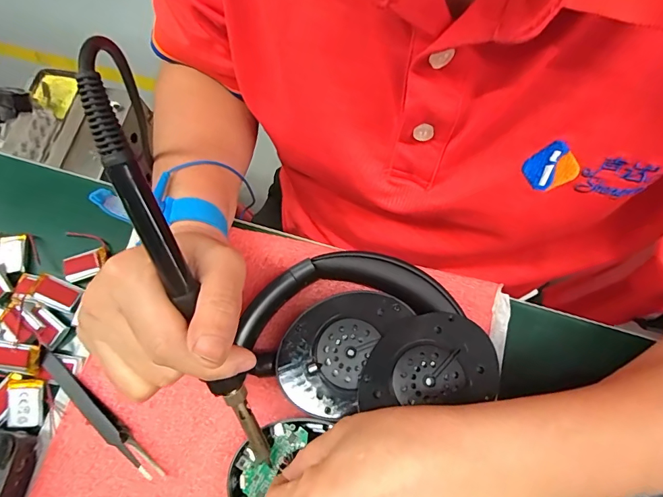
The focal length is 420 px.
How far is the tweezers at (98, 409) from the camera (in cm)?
26.7
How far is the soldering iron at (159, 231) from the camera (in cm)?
19.3
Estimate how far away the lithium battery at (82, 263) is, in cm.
30.9
